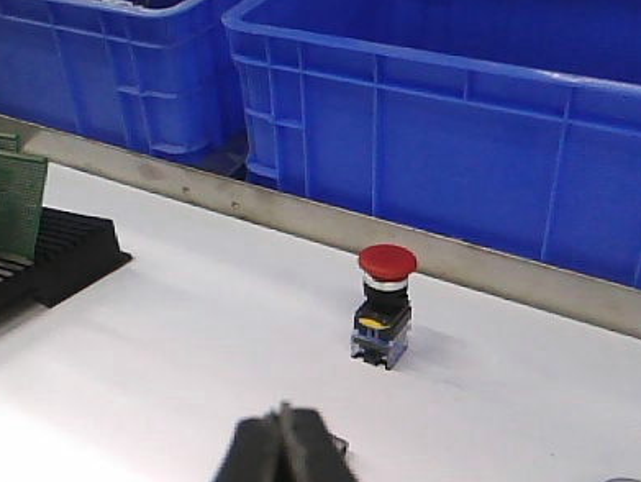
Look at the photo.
I want the one farther from the camera, point (430,195) or point (90,82).

point (90,82)

what depth is point (522,166) at
Give it in millimeters. A rough figure will do. Number only.

581

I'm trying to tell which is farther from the camera, point (294,386) or point (307,461).

point (294,386)

So how much further back is point (143,245) than point (571,130), then, in millimeters? A rough figure will do. Number only.

134

I need the actual distance from point (307,461) to point (522,166), not the on-screen one. Give it in millimeters. A rough figure will do. Number only.

511

